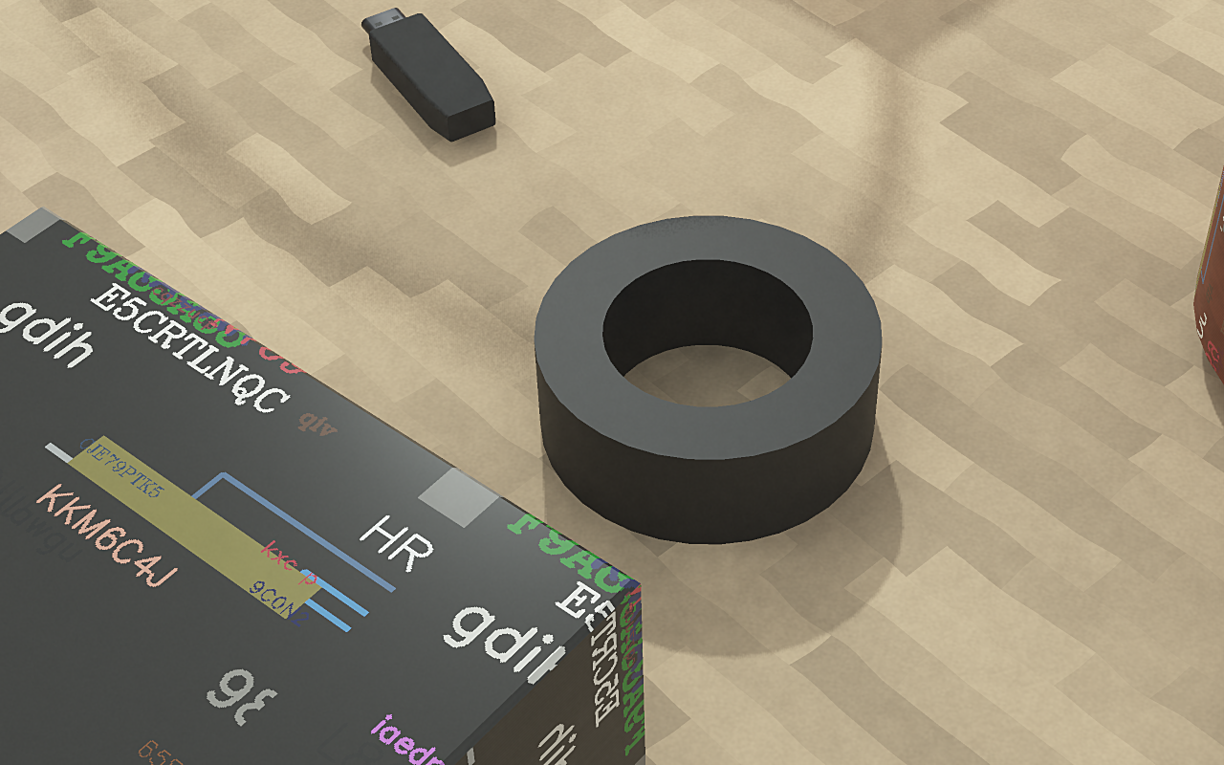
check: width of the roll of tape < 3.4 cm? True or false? false
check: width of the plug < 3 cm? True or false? true
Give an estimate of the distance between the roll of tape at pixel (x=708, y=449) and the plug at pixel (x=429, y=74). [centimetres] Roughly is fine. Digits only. 12
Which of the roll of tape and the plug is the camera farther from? plug
